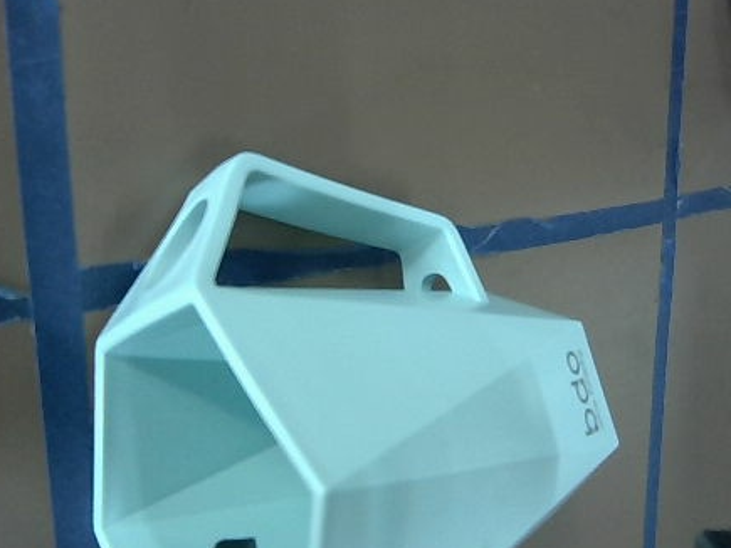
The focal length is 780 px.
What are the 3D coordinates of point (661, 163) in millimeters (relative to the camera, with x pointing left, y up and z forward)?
(-118, 44, 305)

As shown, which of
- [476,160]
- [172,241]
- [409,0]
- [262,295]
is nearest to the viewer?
[262,295]

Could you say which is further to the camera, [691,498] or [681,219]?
[691,498]

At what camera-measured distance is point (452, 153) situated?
9.12 inches

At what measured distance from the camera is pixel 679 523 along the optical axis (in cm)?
36.1

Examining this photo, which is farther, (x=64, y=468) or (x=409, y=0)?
(x=409, y=0)

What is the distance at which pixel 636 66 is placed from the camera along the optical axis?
284 millimetres

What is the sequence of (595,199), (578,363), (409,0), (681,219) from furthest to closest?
(681,219)
(595,199)
(409,0)
(578,363)

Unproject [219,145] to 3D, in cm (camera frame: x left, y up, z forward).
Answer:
(3.4, 3.0, 18.4)

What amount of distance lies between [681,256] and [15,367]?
0.867ft

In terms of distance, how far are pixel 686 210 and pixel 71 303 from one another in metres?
0.253

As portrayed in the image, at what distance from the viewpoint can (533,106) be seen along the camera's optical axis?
25.2cm

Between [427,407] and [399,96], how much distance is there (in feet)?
0.333

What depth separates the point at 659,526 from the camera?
1.146ft

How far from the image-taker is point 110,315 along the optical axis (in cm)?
17.3

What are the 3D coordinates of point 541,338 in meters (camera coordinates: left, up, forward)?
(-0.042, -0.015, 0.183)

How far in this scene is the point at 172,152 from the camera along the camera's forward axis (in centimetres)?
17.7

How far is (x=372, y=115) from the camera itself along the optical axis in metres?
0.211

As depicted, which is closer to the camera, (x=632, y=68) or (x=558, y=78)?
(x=558, y=78)

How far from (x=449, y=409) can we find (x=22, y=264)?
0.295 ft

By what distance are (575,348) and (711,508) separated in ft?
0.801

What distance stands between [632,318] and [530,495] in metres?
0.164

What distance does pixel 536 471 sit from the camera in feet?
0.544
